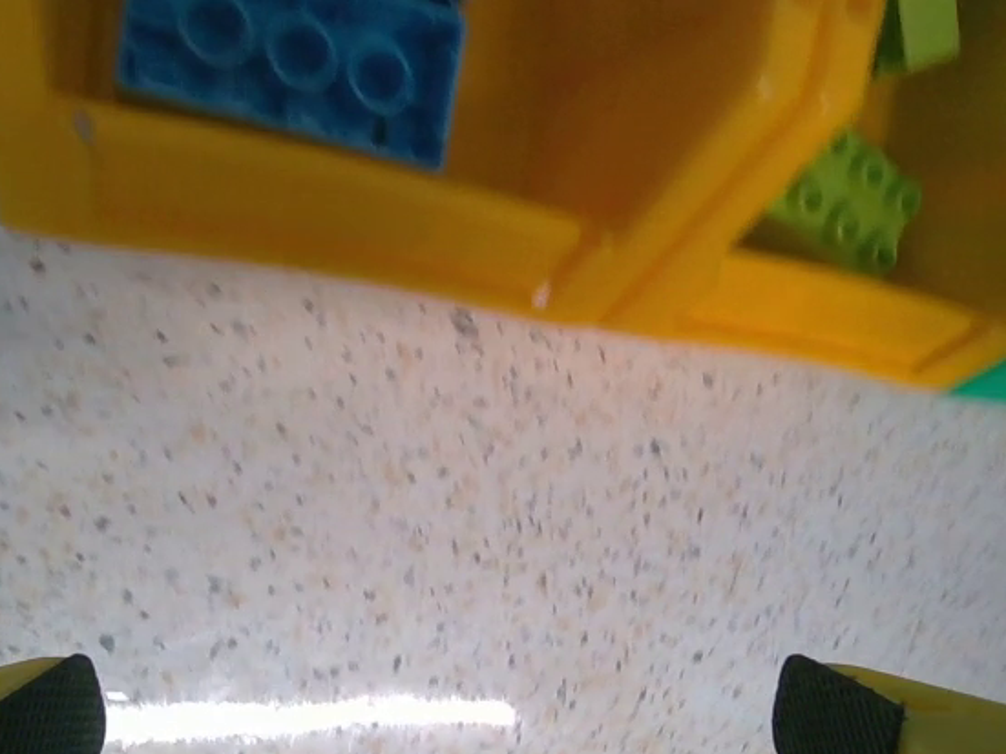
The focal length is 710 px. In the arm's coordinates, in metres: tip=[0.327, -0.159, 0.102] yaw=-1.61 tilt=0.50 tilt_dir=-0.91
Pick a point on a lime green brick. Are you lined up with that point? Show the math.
Lime green brick: at (849, 205)
Spot straight below the gripper: (297, 522)
Gap right in the picture ≈ 0.145 m
Gap up in the picture ≈ 0.081 m
Picture right, in the arm's axes = (cos(yaw), sin(yaw)) = (cos(-1.61), sin(-1.61)) = (-0.039, -0.999)
Picture up, in the arm's axes = (-sin(yaw), cos(yaw)) = (0.999, -0.039)
Move = gap right * picture right + gap up * picture up = 0.145 * (-0.039, -0.999) + 0.081 * (0.999, -0.039) = (0.075, -0.148) m
Target = tip + move = (0.327, -0.159) + (0.075, -0.148) = (0.402, -0.307) m
Length of the move = sqrt(0.075^2 + (-0.148)^2) = 0.166 m
Lined up (within 0.02 m)? 0.166 >= 0.02, so no
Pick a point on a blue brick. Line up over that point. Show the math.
Blue brick: at (358, 73)
Spot straight below the gripper: (297, 522)
Gap right in the picture ≈ 0.009 m
Gap up in the picture ≈ 0.097 m
Picture right, in the arm's axes = (cos(yaw), sin(yaw)) = (cos(-1.61), sin(-1.61)) = (-0.039, -0.999)
Picture up, in the arm's axes = (-sin(yaw), cos(yaw)) = (0.999, -0.039)
Move = gap right * picture right + gap up * picture up = 0.009 * (-0.039, -0.999) + 0.097 * (0.999, -0.039) = (0.097, -0.013) m
Target = tip + move = (0.327, -0.159) + (0.097, -0.013) = (0.424, -0.172) m
Length of the move = sqrt(0.097^2 + (-0.013)^2) = 0.098 m
Lined up before moving (within 0.02 m)? 0.098 >= 0.02, so no
